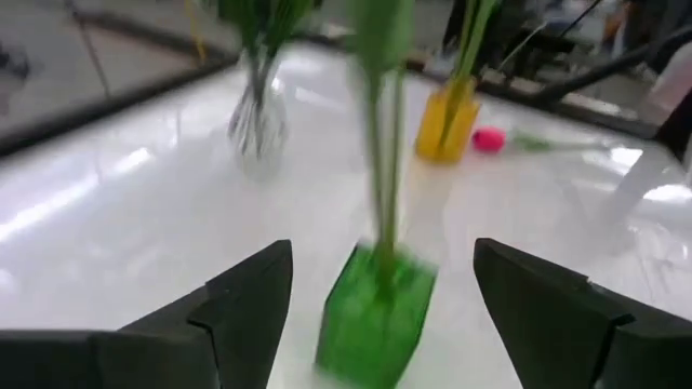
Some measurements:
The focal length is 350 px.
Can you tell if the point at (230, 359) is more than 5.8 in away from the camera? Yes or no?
no

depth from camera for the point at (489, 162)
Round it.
Its depth is about 19 in.

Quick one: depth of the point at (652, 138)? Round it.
Roughly 24 in.

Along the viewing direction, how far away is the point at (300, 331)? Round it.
10 in from the camera.

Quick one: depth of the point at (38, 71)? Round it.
Approximately 90 in.

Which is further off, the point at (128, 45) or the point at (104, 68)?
Farther: the point at (128, 45)

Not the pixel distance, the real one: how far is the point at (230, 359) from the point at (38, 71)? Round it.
Roughly 123 in.

